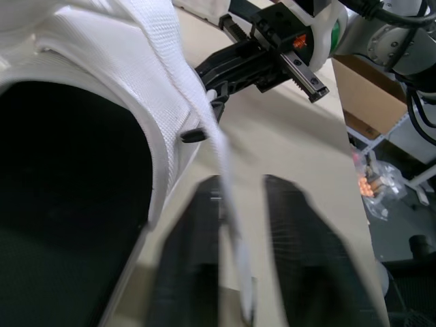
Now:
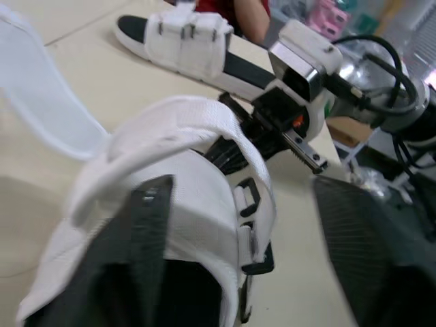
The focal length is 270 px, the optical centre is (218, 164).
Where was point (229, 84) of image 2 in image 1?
hidden
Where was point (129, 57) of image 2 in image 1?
out of view
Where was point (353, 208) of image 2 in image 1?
on the gripper
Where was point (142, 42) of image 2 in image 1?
out of view
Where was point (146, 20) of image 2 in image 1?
out of view
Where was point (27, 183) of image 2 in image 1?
out of view
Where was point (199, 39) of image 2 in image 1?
out of view
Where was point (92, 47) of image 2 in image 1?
out of view
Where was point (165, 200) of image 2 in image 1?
on the gripper
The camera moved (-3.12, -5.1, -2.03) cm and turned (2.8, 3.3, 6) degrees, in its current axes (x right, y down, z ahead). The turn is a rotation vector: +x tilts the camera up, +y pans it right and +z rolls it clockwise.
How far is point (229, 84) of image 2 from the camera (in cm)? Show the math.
Match in image 1: hidden, so can't triangulate
Depth by eye: about 38.0 cm
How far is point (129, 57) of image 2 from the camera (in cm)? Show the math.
Match in image 1: out of view, so can't triangulate
Depth by eye: about 34.9 cm
